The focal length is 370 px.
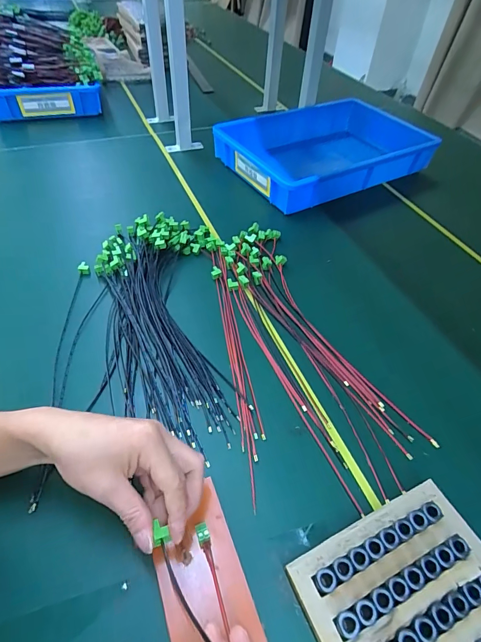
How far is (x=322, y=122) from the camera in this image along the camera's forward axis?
936 mm

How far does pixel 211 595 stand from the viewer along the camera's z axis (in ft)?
1.037

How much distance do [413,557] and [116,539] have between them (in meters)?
0.274

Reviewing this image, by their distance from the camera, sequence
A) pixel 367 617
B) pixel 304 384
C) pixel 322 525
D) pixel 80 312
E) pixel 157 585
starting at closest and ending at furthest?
1. pixel 367 617
2. pixel 157 585
3. pixel 322 525
4. pixel 304 384
5. pixel 80 312

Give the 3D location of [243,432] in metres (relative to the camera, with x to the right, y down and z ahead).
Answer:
(0.003, 0.128, 0.423)

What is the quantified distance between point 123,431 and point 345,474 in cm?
24.0

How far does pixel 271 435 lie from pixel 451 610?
21.1 cm

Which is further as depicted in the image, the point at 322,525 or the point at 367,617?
the point at 322,525

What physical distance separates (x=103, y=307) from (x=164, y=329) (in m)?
0.101

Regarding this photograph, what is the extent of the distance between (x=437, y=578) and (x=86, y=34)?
73.00 inches

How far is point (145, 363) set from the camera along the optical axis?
474 millimetres

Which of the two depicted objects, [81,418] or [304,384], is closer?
[81,418]

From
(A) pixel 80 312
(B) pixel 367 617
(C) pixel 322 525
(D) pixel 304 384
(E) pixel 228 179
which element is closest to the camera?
(B) pixel 367 617

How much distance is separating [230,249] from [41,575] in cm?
48.6

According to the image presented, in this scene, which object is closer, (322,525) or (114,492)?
(114,492)

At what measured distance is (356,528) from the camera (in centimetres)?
34.7

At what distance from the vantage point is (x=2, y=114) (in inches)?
34.50

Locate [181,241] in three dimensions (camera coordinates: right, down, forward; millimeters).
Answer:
(-99, -133, 618)

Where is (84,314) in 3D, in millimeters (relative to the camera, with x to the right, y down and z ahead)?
(-221, -10, 522)

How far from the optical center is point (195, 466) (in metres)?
0.332

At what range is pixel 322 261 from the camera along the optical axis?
64.2 cm

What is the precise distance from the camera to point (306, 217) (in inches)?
28.07

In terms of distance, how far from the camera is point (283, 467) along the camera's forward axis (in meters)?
0.404
